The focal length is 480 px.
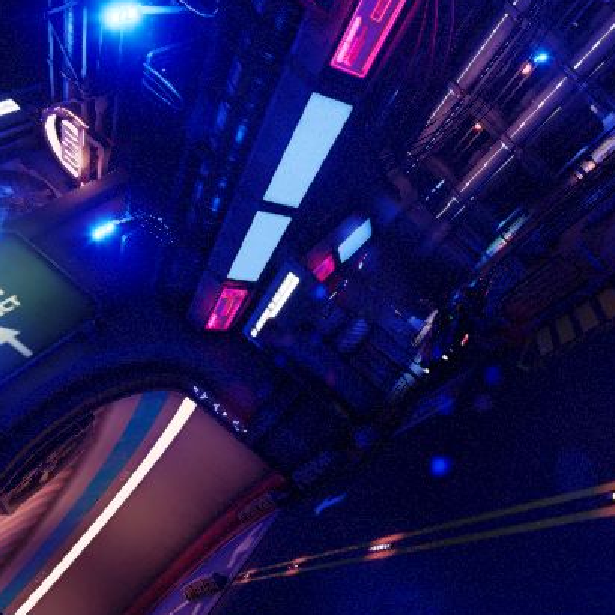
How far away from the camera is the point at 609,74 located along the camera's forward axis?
26.5 meters

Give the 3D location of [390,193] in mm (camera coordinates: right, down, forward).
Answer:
(5914, -7691, 33982)

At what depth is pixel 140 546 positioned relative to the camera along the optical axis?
134 ft

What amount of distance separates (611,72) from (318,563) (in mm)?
29354

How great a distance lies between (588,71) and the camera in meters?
26.3

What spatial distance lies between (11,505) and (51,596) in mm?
23730

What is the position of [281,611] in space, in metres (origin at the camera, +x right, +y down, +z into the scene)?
(-0.80, 9.65, 14.40)

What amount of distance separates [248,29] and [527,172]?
24.1 meters

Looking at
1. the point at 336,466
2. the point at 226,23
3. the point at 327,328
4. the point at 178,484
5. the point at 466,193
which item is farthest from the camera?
the point at 178,484

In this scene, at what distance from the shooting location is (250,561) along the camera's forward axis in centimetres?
2322

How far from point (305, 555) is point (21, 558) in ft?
115

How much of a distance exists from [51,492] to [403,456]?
31.0m

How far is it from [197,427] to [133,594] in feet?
70.3

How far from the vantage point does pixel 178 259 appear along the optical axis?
74.2 feet

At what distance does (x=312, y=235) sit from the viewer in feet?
107

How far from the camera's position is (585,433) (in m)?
8.19

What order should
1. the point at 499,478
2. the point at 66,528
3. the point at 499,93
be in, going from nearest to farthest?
the point at 499,478, the point at 499,93, the point at 66,528

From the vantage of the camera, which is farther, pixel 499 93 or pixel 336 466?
pixel 499 93

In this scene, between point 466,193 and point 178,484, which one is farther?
point 178,484

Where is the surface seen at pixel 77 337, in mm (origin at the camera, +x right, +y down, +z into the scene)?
(-10168, 1556, 23298)

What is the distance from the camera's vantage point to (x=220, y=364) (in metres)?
25.2

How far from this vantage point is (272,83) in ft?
50.4

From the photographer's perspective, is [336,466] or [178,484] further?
[178,484]
